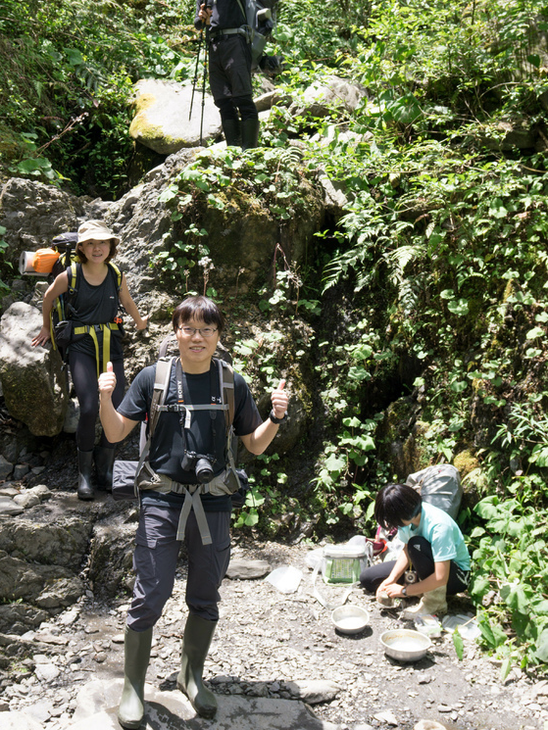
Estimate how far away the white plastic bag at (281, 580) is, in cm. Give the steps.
Endpoints: (264, 579), (301, 579)
Physical span ≈ 27.0 cm
Span in pixels = 301 - 264 = 37 px
Focal length ≈ 700 px
Distance = focal length · physical span / span in pixels = 700 · 27.0 / 37 = 510.8 cm
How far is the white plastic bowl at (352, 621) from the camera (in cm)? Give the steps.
Endpoints: (331, 618), (369, 618)
Physical span ≈ 25.1 cm
Span in pixels = 369 - 331 = 38 px
Distance = focal length · physical span / span in pixels = 700 · 25.1 / 38 = 462.4 cm
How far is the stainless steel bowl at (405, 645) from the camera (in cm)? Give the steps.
Endpoints: (380, 641), (431, 645)
Physical span ≈ 31.3 cm
Span in pixels = √((431 - 380)² + (645 - 641)²) = 51 px
Distance = focal length · physical span / span in pixels = 700 · 31.3 / 51 = 429.6 cm
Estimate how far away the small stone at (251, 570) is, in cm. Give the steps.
Endpoints: (227, 568), (270, 570)
Physical span ≈ 32.1 cm
Span in pixels = √((270 - 227)² + (570 - 568)²) = 43 px
Distance = focal length · physical span / span in pixels = 700 · 32.1 / 43 = 522.6 cm
